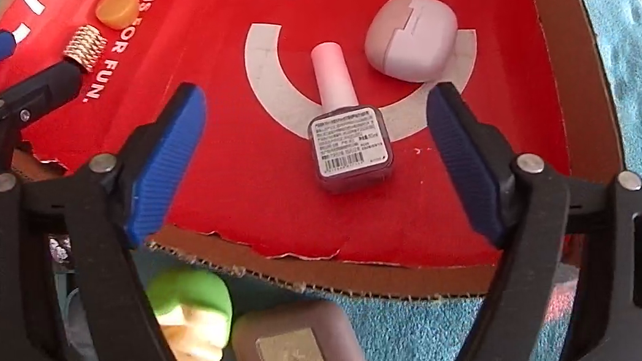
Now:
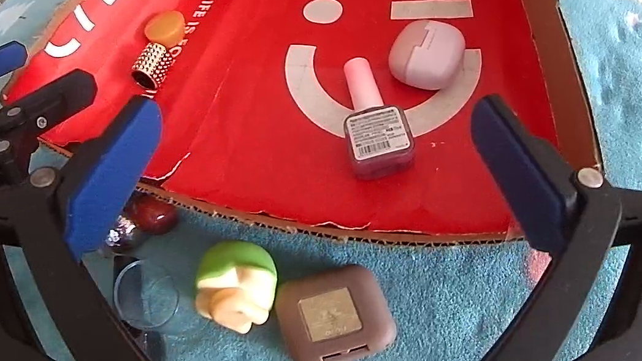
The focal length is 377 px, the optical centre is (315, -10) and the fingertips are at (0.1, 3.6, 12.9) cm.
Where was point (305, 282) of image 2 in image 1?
[266, 317]
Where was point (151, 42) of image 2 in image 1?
[94, 24]
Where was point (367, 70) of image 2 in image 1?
[339, 57]
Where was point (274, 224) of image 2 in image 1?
[223, 257]
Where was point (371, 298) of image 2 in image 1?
[339, 339]
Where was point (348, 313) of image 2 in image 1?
[312, 356]
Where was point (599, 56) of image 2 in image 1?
[612, 41]
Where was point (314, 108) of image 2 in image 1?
[276, 102]
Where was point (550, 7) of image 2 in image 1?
out of view
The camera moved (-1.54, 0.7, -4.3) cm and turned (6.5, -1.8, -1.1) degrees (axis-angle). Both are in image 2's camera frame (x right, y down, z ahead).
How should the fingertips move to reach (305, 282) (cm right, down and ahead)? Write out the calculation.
Same point in image 1: (266, 317)
Lens distortion: too large to triangulate
Estimated depth ~ 13.2 cm
Right of the camera ~ -0.4 cm
Down from the camera ~ 13.1 cm
Offset = (right, down, depth) - fingertips = (-0.4, 13.1, 13.2) - (0.1, 3.6, 12.9) = (-0.5, 9.5, 0.3) cm
If I closed now, would that point be between the fingertips? no
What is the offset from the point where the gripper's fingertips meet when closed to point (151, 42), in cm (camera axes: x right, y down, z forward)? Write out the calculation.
Same point in image 1: (94, 24)
Lens distortion: too large to triangulate
Estimated depth ~ 27.9 cm
Right of the camera ~ -13.1 cm
Down from the camera ~ 4.2 cm
Offset = (right, down, depth) - fingertips = (-13.1, 4.2, 27.9) - (0.1, 3.6, 12.9) = (-13.2, 0.6, 15.0) cm
If I closed now, would that point be between the fingertips? no
